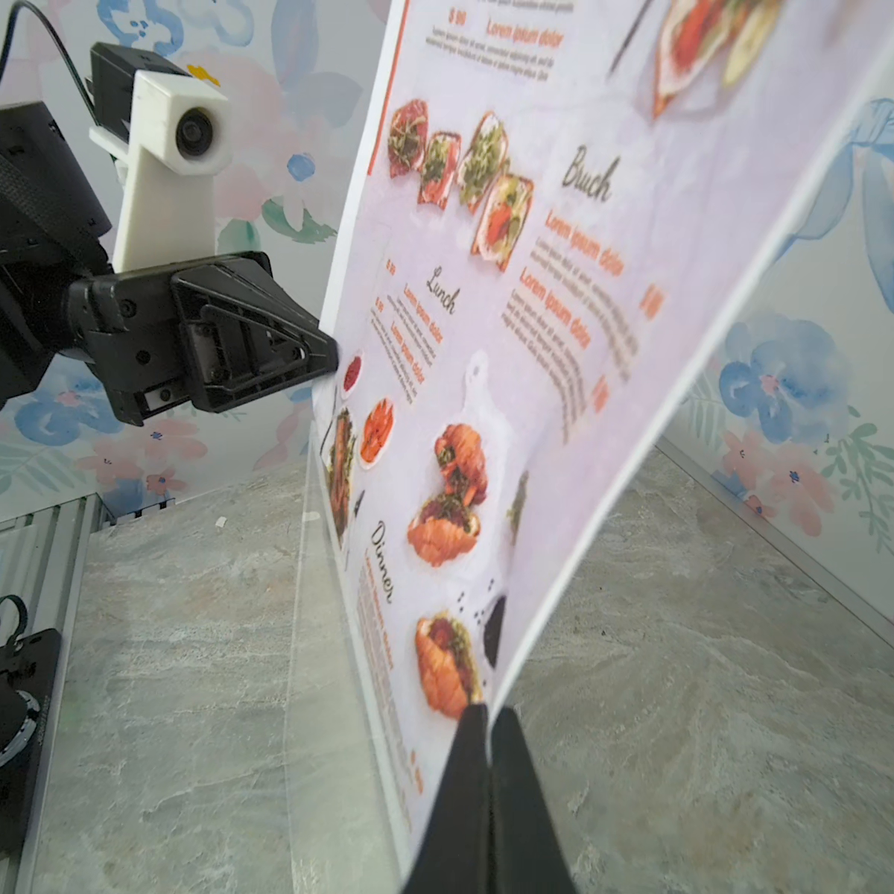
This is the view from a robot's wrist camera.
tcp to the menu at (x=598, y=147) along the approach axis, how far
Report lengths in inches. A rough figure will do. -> 2 in
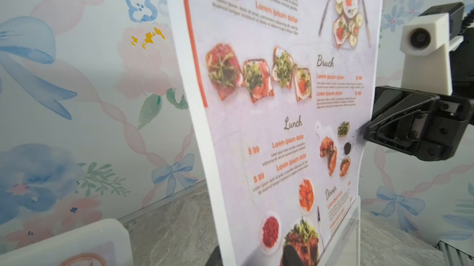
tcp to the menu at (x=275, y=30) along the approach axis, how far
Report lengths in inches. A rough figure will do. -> 2 in
